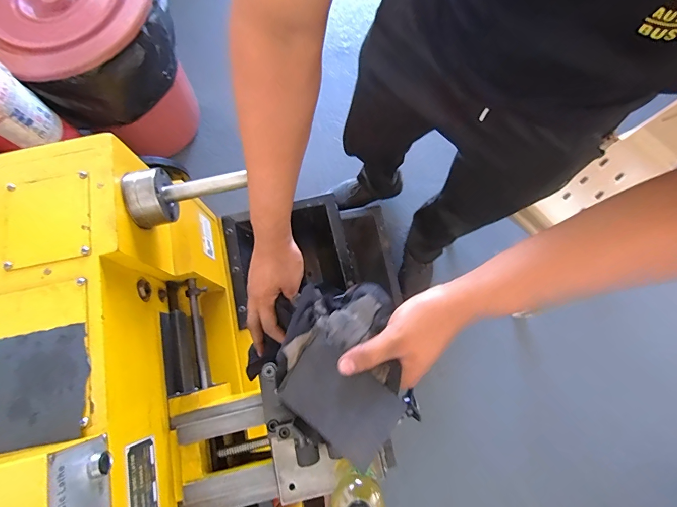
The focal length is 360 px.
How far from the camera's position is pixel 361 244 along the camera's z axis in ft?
3.99

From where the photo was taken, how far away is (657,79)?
0.823 feet

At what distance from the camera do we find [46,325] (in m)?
0.47

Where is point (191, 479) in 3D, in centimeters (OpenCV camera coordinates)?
(-21.7, 33.4, 52.7)

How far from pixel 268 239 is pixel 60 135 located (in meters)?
0.80

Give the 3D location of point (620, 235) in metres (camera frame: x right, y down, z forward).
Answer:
(0.232, -0.015, 0.293)

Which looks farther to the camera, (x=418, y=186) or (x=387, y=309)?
(x=418, y=186)

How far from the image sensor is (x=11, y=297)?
0.48m

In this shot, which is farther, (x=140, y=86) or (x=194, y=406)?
(x=140, y=86)

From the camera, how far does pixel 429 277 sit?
3.951ft

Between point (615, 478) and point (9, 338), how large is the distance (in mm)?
2004

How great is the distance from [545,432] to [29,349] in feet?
6.46

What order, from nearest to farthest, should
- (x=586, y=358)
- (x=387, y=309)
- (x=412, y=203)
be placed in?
(x=387, y=309)
(x=412, y=203)
(x=586, y=358)

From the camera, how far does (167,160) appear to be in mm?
741

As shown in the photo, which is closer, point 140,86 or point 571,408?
point 140,86

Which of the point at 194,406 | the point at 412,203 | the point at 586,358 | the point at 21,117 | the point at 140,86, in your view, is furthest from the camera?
the point at 586,358

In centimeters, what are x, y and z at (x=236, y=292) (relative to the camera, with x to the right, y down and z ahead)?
(-24.5, 9.4, 85.8)

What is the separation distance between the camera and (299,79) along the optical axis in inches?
14.40

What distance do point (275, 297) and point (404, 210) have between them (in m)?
0.92

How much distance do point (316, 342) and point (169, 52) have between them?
3.703 ft

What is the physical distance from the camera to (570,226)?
1.077 ft

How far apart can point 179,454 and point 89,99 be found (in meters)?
0.94

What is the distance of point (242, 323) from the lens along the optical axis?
84.1 centimetres
